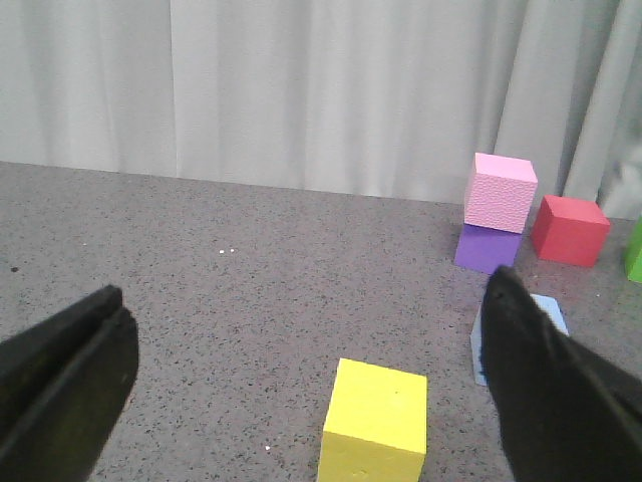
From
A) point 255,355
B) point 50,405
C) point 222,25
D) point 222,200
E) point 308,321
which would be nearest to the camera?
point 50,405

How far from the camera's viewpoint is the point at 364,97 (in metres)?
0.657

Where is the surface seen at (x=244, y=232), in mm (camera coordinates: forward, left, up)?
(593, 94, -17)

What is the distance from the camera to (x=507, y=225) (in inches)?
20.53

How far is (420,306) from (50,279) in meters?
0.366

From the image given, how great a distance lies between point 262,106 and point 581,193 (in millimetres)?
463

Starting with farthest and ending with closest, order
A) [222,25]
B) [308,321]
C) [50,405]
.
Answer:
[222,25] > [308,321] > [50,405]

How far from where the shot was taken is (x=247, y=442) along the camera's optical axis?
346 mm

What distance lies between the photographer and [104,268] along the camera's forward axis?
50.8cm

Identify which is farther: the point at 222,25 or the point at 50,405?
the point at 222,25

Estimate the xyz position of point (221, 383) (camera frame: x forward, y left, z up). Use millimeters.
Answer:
(390, 79, -130)

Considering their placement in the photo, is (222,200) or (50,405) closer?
(50,405)

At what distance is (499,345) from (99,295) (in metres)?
0.073

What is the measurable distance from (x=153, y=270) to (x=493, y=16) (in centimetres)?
50.0

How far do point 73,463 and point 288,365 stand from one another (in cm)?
34.7

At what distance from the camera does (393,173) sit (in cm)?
70.4

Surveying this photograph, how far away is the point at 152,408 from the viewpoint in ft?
1.194

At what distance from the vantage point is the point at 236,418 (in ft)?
1.189

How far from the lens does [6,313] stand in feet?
1.438

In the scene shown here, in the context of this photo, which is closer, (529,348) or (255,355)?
(529,348)

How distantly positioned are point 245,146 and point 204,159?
6.3cm

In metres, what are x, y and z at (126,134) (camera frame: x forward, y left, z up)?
(0.689, 0.272, 0.118)

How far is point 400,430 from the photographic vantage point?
0.292 m
